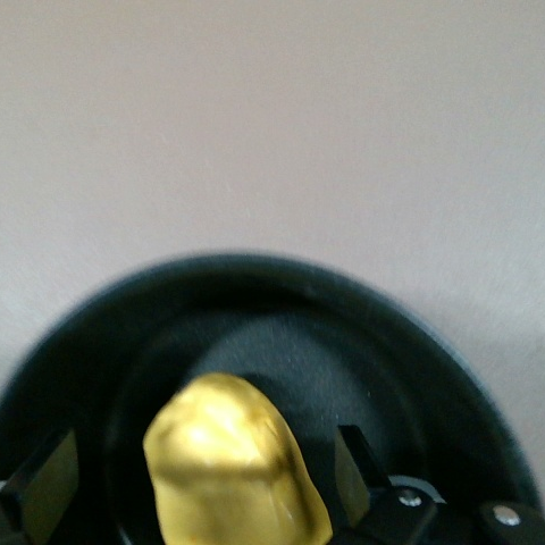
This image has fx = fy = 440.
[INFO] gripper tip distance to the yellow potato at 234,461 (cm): 1.5
